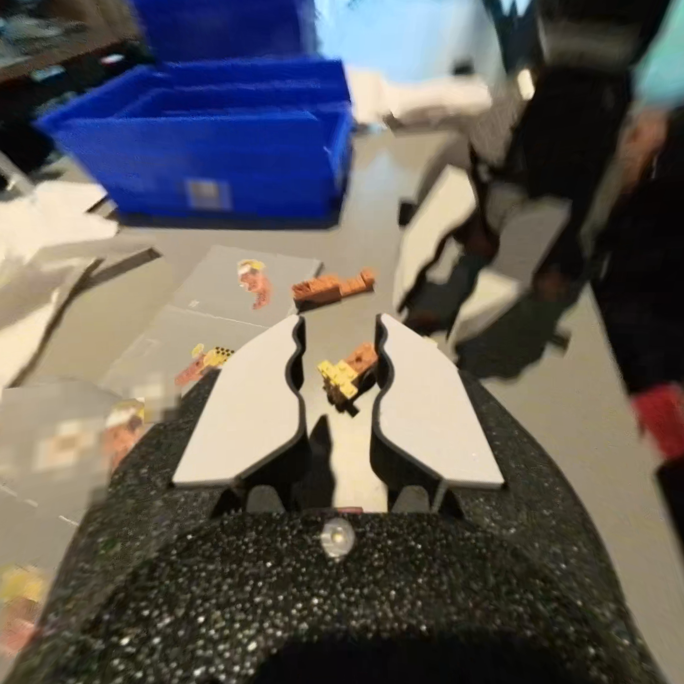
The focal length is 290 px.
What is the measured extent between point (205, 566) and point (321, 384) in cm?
16.9

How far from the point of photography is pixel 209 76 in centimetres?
40.0

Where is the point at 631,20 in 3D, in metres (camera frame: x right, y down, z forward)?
(0.106, -0.118, 0.105)

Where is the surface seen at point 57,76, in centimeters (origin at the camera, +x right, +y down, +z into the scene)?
(-136.2, -127.0, 137.2)

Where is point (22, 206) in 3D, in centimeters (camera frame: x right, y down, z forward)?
(-34.6, -14.7, 31.1)

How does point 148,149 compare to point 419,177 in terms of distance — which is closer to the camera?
point 148,149

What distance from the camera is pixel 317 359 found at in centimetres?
22.6

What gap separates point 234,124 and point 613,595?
1.148ft

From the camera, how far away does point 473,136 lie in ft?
0.55

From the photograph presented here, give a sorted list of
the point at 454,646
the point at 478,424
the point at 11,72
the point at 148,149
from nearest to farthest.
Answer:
1. the point at 454,646
2. the point at 478,424
3. the point at 148,149
4. the point at 11,72

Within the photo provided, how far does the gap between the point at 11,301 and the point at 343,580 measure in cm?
35.9

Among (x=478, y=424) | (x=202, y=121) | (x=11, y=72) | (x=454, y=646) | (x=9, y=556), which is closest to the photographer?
(x=454, y=646)

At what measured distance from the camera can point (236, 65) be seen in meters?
0.39

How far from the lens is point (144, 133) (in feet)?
0.90

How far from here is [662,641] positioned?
12.7cm

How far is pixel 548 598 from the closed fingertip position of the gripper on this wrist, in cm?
11.6

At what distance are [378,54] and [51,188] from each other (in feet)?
3.27

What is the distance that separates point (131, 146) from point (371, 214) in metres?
0.26

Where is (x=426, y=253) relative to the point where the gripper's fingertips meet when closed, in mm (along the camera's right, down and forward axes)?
(54, -45, 38)

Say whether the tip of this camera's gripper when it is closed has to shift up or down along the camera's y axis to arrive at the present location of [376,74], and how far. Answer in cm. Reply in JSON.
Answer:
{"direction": "up", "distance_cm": 43.6}

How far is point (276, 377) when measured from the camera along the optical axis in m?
0.09

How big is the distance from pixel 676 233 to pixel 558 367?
0.13 m

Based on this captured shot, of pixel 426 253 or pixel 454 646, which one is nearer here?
pixel 454 646

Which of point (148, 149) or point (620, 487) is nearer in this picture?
point (620, 487)

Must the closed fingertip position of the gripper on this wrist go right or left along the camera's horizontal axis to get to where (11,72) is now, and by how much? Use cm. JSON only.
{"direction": "left", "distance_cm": 132.5}

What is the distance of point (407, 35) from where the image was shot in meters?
1.06

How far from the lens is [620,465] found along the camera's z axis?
0.554ft
